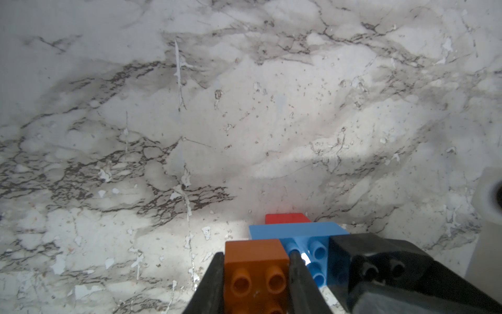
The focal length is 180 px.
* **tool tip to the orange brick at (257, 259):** 0.7 inches
